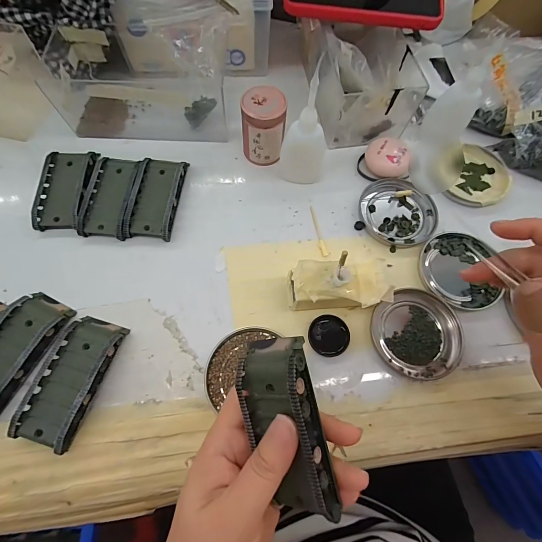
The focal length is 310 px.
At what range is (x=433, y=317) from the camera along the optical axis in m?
0.289

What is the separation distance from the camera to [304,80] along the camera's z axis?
0.415 metres

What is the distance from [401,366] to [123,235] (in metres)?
0.282

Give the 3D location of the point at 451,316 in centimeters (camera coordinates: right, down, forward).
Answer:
(16.3, 4.1, 28.4)

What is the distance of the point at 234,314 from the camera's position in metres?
0.288

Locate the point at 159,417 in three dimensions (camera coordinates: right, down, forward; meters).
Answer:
(-0.089, 0.117, 0.251)

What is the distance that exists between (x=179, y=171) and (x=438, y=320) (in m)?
0.290

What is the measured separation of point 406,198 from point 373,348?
16.7cm

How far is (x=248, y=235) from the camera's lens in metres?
0.319

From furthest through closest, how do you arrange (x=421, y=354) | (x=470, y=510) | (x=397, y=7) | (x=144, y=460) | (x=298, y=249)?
1. (x=470, y=510)
2. (x=397, y=7)
3. (x=298, y=249)
4. (x=421, y=354)
5. (x=144, y=460)

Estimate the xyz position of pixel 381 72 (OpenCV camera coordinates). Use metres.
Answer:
(0.132, -0.237, 0.376)

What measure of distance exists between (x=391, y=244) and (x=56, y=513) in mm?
352

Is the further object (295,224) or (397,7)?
(397,7)

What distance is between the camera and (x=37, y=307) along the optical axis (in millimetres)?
274

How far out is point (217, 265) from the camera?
1.004 feet

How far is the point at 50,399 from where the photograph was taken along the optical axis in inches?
9.60

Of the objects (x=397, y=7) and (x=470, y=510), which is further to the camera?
(x=470, y=510)

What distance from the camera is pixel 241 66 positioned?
0.393 metres

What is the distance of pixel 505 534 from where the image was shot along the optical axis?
71.3 centimetres

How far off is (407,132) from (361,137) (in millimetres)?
68

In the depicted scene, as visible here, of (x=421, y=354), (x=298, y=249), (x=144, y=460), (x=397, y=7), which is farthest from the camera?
(x=397, y=7)

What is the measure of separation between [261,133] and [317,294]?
16.8 centimetres

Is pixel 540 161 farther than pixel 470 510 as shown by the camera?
No
